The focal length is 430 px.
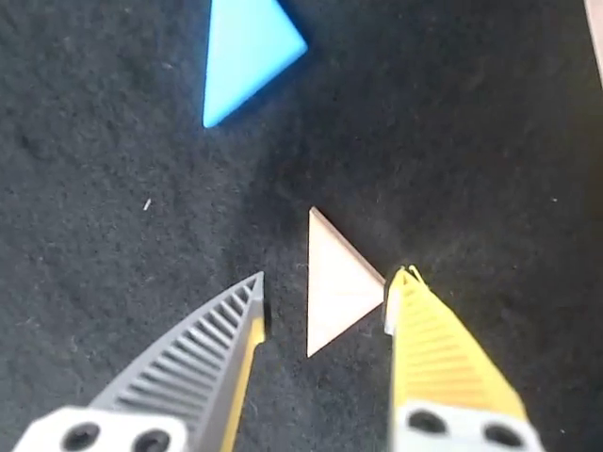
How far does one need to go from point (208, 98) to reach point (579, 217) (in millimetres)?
109

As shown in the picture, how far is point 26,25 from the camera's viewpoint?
0.379 ft

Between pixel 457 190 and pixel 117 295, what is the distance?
4.40 inches

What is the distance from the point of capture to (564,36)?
0.351ft

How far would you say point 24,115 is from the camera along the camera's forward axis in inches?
4.87

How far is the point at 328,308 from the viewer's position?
13.8cm

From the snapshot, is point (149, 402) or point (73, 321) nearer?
point (149, 402)

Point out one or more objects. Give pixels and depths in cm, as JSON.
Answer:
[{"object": "light blue triangle", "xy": [247, 52], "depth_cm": 10.5}, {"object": "pale triangle", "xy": [338, 287], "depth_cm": 13.5}]

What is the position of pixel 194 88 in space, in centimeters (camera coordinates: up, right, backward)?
(3.6, -2.6, -11.7)

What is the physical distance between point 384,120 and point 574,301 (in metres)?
0.08

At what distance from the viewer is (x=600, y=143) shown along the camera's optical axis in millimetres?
115

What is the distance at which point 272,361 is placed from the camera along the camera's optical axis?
0.481 ft

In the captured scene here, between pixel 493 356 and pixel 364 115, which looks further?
pixel 493 356

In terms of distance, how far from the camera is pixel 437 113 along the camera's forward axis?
0.12 meters

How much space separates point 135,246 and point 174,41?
0.06m

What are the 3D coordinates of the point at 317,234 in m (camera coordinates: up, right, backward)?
(-0.004, 0.008, -0.129)

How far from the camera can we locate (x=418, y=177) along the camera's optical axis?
0.400 feet

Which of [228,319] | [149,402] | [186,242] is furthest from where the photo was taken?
[186,242]
